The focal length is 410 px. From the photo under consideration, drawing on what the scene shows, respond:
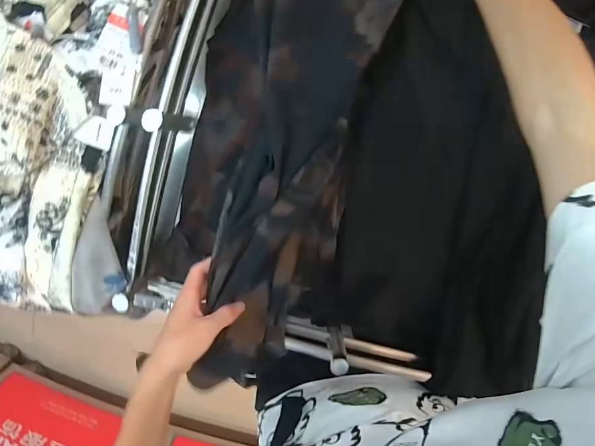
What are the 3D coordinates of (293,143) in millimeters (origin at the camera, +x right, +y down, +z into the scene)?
(-4, -92, 467)

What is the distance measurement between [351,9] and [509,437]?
1.414 ft

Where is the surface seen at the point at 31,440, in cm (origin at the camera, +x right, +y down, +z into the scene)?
(-88.5, 72.1, 101.2)

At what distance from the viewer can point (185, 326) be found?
0.43 meters

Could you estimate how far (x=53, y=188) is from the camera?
1.522 feet

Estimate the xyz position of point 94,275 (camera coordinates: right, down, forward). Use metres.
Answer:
(-0.256, 0.065, 0.470)

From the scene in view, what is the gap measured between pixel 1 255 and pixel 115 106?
248mm

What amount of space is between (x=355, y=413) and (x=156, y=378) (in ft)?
0.84

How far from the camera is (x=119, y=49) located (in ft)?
1.40

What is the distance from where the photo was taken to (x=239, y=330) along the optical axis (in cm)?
48.8

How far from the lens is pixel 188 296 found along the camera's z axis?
1.471ft

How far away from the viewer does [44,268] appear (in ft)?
1.52

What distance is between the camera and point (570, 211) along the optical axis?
21.3cm

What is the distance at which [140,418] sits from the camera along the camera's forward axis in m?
0.37

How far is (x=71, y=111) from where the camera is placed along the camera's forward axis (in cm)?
44.1
